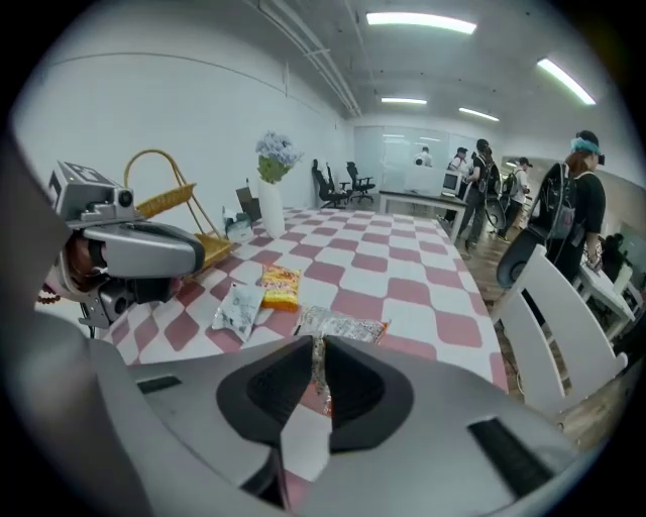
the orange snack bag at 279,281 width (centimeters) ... 6.3
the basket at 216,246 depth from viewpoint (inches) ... 16.3
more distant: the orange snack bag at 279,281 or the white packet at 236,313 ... orange snack bag
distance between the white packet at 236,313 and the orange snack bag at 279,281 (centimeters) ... 9.5
